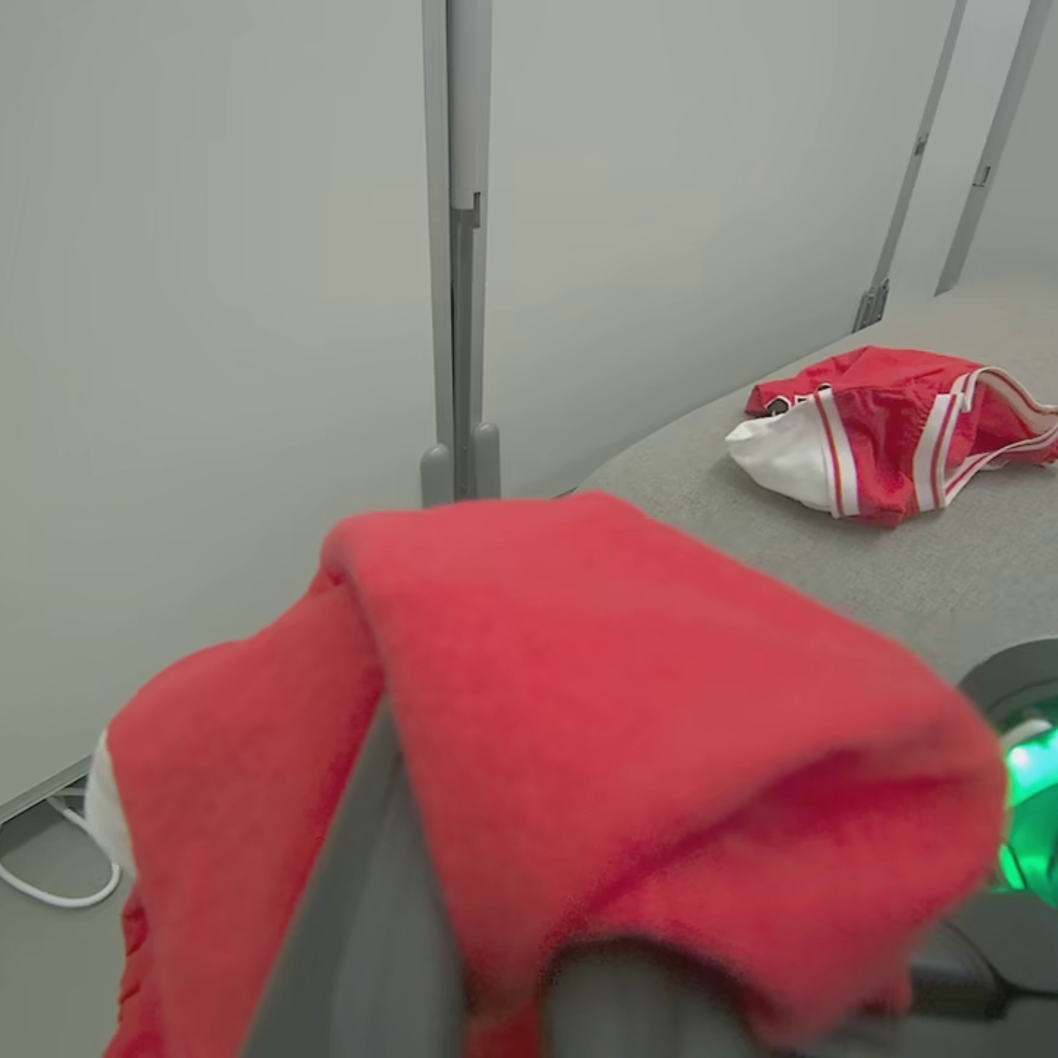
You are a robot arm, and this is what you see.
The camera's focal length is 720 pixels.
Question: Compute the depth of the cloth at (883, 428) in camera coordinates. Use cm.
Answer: 46.6

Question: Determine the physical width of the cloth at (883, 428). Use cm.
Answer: 20.2

